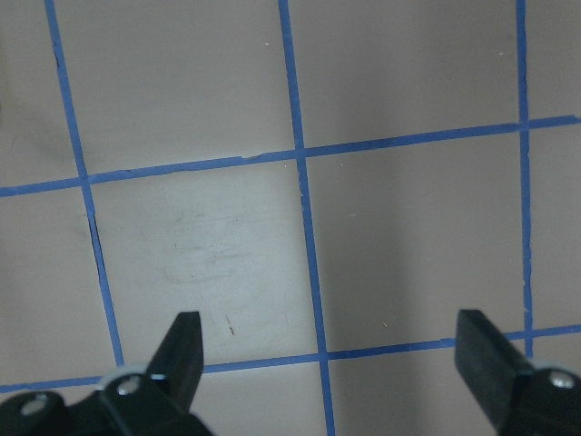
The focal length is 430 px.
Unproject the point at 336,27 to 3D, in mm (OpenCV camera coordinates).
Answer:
(39, -194, 436)

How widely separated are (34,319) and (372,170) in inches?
16.76

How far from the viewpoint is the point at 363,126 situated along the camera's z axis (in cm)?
45.3

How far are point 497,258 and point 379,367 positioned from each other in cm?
18.4

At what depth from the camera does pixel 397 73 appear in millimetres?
443

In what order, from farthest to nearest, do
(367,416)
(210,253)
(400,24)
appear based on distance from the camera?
(367,416)
(210,253)
(400,24)

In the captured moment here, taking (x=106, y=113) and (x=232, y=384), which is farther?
(x=232, y=384)

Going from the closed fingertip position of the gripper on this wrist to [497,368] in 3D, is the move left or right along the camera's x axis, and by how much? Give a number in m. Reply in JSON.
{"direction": "right", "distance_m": 0.042}

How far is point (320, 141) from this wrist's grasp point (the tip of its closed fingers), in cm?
32.0

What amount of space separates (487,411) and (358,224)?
0.354m

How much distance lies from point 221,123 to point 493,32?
0.973 feet

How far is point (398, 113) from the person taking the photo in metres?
0.450

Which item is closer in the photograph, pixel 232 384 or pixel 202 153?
pixel 202 153

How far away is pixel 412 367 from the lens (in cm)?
50.1

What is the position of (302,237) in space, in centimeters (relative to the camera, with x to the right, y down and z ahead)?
(0.5, 2.4, 47.5)

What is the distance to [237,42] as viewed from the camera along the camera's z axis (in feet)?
1.438

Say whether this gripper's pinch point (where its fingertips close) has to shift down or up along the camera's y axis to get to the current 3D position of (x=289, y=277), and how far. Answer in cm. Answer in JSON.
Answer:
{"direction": "down", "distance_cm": 3.1}

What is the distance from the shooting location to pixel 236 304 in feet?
1.604

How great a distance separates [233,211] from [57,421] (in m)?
0.381

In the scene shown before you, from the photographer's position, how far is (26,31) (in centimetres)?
43.7

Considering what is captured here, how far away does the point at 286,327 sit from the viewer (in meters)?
0.493

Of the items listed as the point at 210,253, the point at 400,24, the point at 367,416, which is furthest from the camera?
the point at 367,416

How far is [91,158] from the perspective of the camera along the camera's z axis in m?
0.460

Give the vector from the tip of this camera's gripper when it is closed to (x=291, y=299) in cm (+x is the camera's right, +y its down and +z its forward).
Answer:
(-1.8, 5.6, 32.8)

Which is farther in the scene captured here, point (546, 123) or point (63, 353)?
point (63, 353)

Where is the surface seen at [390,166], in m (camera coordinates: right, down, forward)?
(0.100, -0.054, 0.460)

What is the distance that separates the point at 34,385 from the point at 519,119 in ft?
2.082
